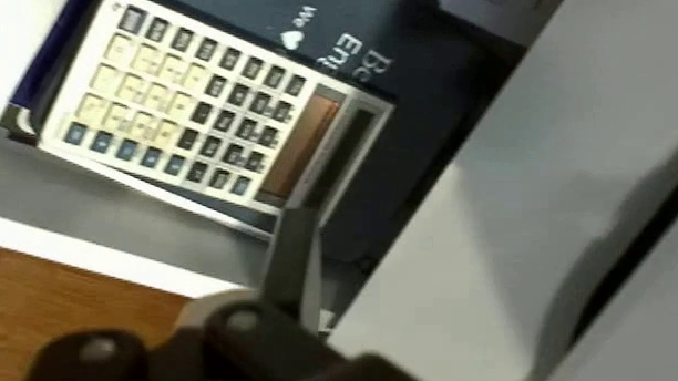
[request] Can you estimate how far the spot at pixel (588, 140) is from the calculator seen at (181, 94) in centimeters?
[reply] 16.3 cm.
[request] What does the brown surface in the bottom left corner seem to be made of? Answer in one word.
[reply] Wood
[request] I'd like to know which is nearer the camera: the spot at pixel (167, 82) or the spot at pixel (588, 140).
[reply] The spot at pixel (588, 140).
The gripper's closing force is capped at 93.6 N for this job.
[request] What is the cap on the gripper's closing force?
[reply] 93.6 N
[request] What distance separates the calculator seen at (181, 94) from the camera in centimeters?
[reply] 33.2 cm.
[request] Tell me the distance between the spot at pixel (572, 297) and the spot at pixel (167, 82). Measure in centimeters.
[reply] 17.9 cm.
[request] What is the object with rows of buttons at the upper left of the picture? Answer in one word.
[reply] Calculator
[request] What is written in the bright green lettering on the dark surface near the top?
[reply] The lettering on the dark surface is white or pale, not bright green.
